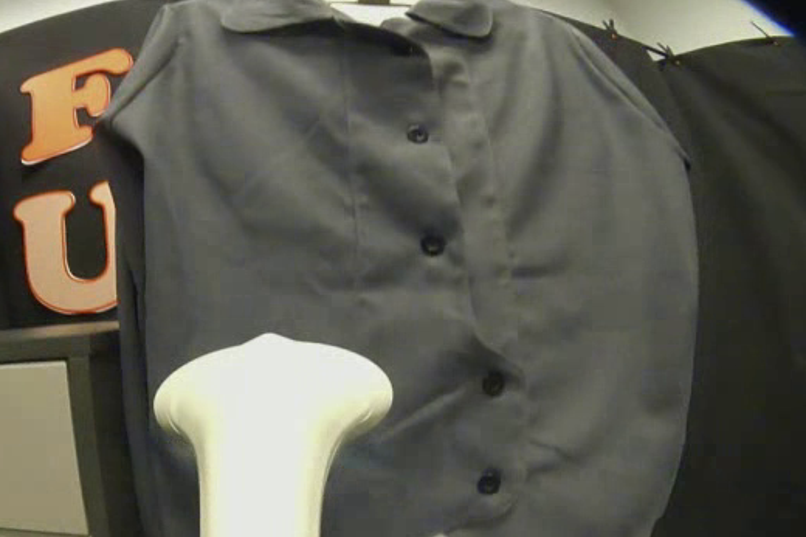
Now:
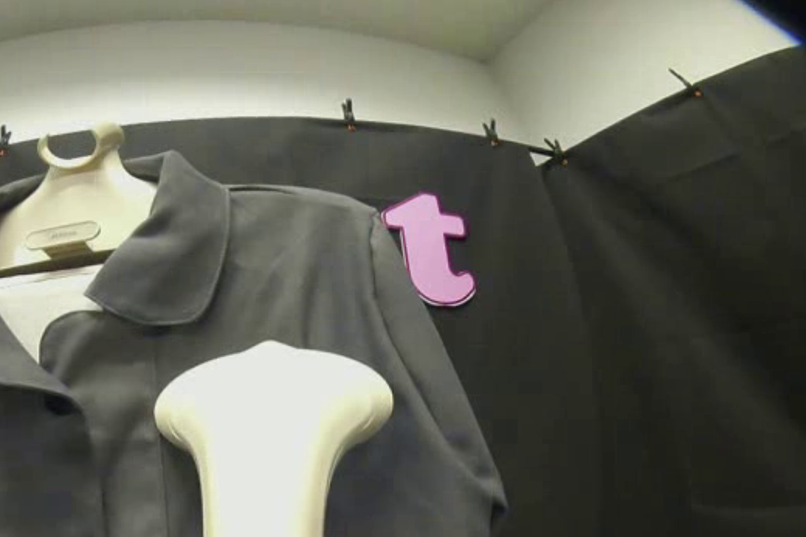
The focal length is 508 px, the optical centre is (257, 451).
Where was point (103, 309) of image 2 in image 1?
[421, 19]
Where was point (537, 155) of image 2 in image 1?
[652, 53]
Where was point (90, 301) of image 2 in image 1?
[409, 16]
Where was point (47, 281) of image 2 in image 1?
[365, 7]
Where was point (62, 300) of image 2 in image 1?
[385, 14]
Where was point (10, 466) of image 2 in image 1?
[364, 84]
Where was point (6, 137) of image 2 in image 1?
out of view
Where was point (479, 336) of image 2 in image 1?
hidden
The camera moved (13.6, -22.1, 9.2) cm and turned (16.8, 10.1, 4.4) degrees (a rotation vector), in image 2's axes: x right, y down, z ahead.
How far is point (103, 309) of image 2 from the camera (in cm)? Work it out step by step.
Match in image 1: (421, 19)
Lens distortion: too large to triangulate
Depth: about 26.5 cm
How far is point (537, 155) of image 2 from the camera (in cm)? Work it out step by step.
Match in image 1: (652, 53)
Lens distortion: too large to triangulate
Depth: about 96.8 cm
